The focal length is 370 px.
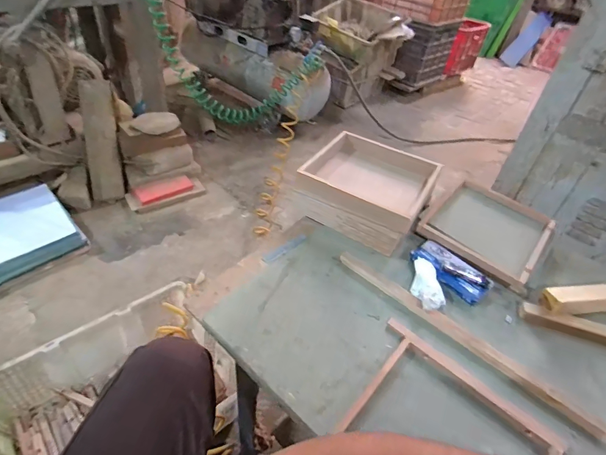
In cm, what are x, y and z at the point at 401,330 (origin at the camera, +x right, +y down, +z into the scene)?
(14.6, 15.3, 57.7)

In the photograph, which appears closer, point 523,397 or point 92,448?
point 92,448

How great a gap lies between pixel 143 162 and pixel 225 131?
589 mm

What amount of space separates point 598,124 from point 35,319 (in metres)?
1.66

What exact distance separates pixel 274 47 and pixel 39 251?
138.7 centimetres

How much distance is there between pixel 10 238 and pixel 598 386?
1.47 meters

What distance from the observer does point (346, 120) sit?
7.214ft

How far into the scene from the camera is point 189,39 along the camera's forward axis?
7.108 feet

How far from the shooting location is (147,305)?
3.142 feet

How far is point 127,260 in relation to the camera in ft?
3.99

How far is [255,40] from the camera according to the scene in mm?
1882

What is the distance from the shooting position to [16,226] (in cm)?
115.8

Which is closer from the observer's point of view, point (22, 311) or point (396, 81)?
point (22, 311)

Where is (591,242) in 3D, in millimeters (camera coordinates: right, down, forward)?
(833, 40, 1123)

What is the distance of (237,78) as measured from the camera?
195.7cm

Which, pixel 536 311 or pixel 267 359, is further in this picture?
pixel 536 311

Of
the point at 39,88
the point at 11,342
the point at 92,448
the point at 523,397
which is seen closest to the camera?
the point at 92,448

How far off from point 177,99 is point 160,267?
152.1 centimetres

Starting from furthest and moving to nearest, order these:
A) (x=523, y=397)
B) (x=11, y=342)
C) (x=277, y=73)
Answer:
(x=277, y=73) > (x=11, y=342) > (x=523, y=397)

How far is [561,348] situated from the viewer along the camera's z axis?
592mm

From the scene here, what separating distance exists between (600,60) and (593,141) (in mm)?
209

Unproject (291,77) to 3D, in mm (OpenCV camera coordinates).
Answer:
(-57, -707, 1700)

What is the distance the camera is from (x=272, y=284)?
24.31 inches
